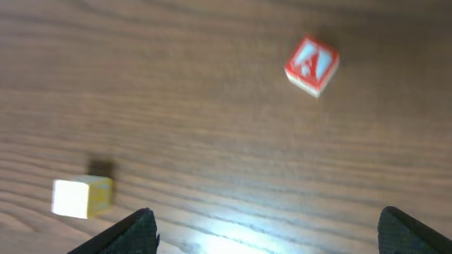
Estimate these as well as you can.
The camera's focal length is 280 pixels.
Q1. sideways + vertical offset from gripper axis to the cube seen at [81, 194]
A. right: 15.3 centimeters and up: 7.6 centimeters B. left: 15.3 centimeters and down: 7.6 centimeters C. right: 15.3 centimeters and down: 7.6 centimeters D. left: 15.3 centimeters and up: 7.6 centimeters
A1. B

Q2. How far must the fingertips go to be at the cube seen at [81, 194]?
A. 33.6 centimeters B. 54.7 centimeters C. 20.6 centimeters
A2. C

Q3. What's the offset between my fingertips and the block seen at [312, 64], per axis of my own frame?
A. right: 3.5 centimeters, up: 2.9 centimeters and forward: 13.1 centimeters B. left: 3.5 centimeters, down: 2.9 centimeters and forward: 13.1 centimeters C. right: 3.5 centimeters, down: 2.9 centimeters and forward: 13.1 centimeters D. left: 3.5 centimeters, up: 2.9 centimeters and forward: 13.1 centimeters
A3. A

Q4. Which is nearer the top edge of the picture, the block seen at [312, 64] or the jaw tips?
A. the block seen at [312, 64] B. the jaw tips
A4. A

